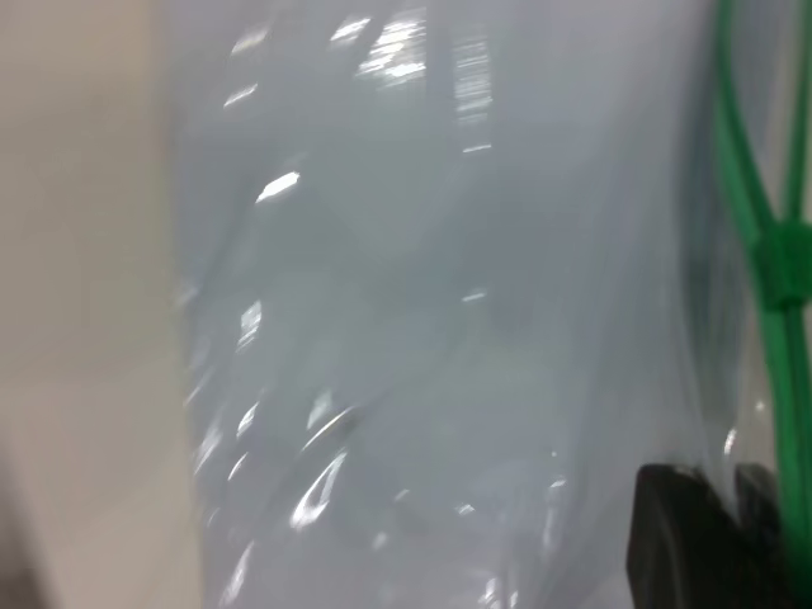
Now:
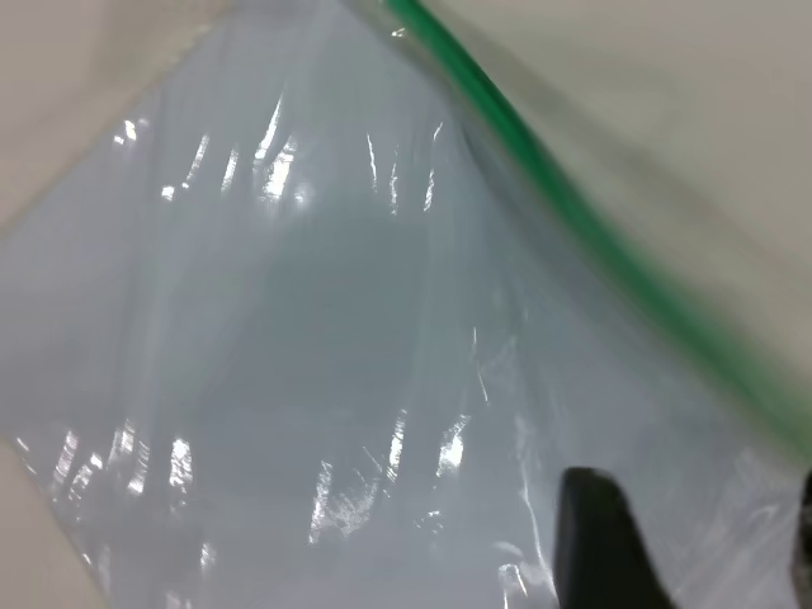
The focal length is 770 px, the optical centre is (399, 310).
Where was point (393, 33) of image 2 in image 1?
out of view
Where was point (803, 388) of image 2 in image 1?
out of view
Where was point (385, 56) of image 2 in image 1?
out of view
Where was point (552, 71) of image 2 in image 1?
out of view
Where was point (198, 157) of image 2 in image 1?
out of view
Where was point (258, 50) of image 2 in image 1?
out of view
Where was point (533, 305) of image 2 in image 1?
out of view
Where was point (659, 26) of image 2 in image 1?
out of view
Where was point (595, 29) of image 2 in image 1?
out of view
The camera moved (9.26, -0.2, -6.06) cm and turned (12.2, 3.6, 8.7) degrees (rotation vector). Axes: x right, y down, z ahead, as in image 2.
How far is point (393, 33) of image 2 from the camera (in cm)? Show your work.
Match in image 1: out of view, so can't triangulate
Depth ≈ 30.0 cm
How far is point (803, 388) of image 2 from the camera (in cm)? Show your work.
Match in image 1: out of view, so can't triangulate
Depth ≈ 23.8 cm
